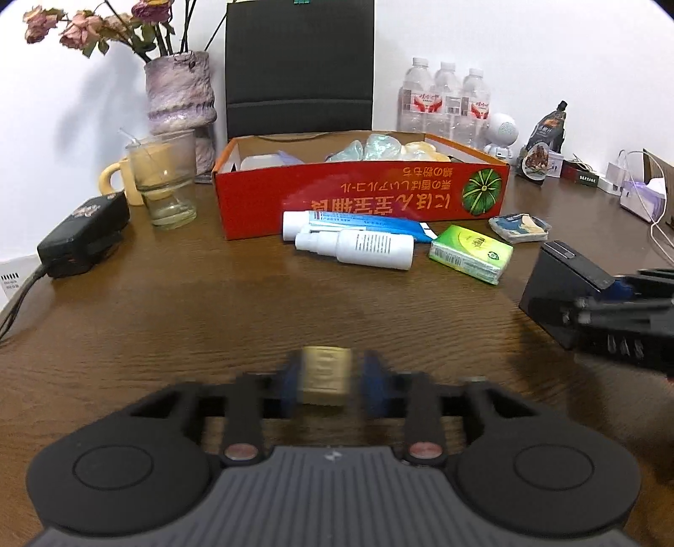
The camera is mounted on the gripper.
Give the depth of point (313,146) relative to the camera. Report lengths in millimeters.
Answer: The camera is 474 mm from point (313,146).
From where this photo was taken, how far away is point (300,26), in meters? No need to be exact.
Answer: Looks like 0.40 m.
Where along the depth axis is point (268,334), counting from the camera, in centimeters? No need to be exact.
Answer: Approximately 20 cm.
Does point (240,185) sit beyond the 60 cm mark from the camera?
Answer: No.
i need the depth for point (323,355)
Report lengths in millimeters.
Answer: Its depth is about 139 mm.
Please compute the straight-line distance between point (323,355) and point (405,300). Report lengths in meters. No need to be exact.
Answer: My estimate is 0.10 m.
